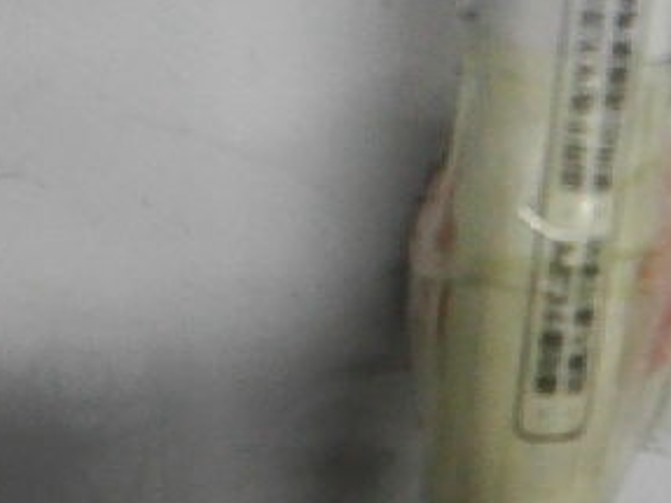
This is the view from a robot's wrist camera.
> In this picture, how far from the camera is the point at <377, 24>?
That's 4.4 in.
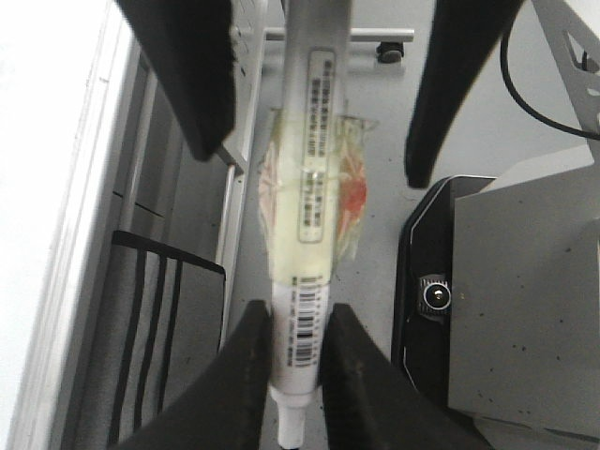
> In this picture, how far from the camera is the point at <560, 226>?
That's 21.9 in.
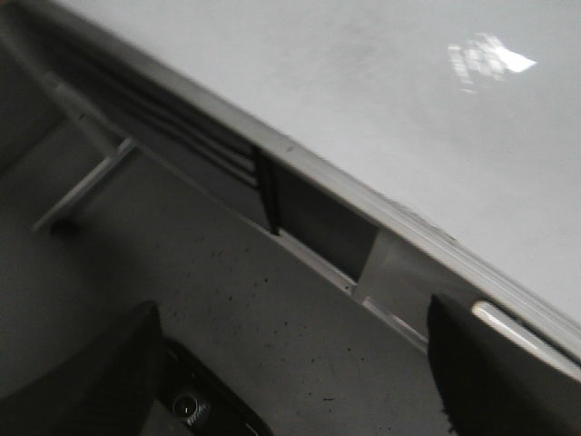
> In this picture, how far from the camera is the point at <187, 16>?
That's 13.5 in.
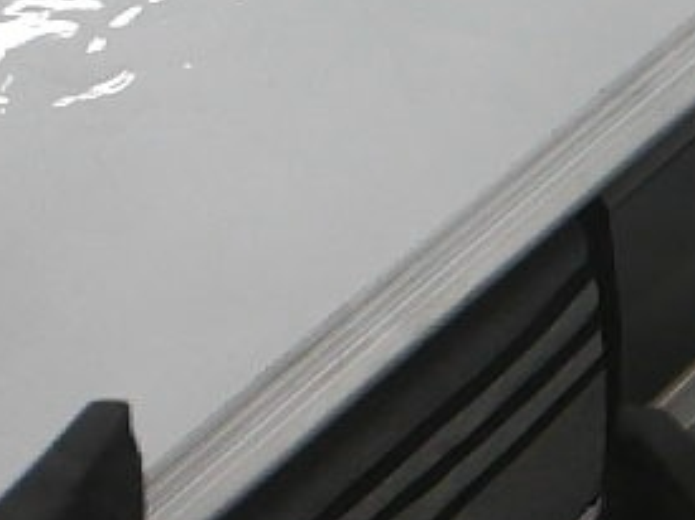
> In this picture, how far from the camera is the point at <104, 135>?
That's 10.5 in.
